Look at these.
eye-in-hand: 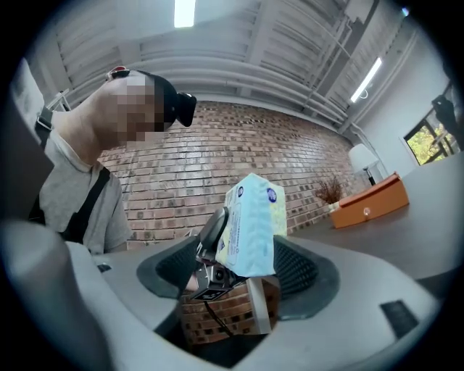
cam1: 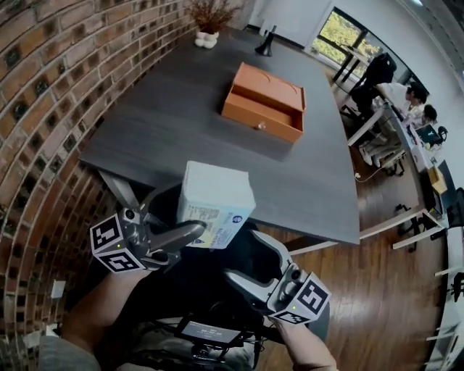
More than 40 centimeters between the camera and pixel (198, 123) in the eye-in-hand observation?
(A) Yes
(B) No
(A) Yes
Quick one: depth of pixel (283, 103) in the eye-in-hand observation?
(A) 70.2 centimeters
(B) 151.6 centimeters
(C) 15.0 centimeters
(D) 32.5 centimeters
(B) 151.6 centimeters
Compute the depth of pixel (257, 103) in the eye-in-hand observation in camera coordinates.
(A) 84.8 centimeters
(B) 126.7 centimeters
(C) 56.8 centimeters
(B) 126.7 centimeters
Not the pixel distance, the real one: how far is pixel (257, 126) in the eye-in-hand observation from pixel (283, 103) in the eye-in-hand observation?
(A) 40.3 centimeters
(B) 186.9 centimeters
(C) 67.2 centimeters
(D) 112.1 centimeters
(D) 112.1 centimeters
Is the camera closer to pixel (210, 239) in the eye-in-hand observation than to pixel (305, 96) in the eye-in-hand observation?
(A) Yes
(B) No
(A) Yes
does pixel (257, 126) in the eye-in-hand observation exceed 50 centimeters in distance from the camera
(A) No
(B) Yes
(B) Yes
